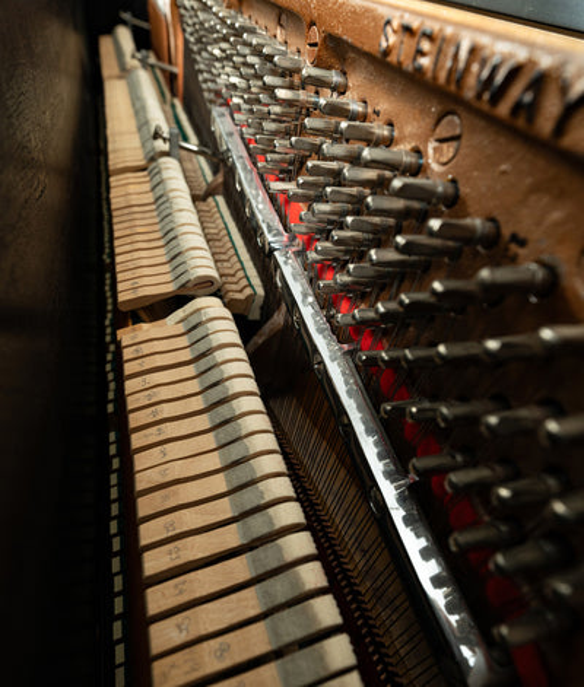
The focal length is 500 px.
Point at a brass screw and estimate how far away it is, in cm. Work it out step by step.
Pixel: (446, 139)
Edge pixels: (437, 164), (454, 114)
Size in the image = √((454 - 437)² + (164 - 114)²) = 53 px
Real size ≈ 2.1 cm
Depth = focal length × real size / size in the image = 500 × 2.1 / 53 = 19.8 cm
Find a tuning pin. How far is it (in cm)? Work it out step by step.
Pixel: (517, 280)
Edge pixels: (476, 280), (556, 279)
Size in the image = √((556 - 476)² + (280 - 279)²) = 80 px
Real size ≈ 2.5 cm
Depth = focal length × real size / size in the image = 500 × 2.5 / 80 = 15.6 cm
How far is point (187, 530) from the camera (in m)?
0.258
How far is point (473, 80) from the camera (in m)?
0.170
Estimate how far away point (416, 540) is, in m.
0.224
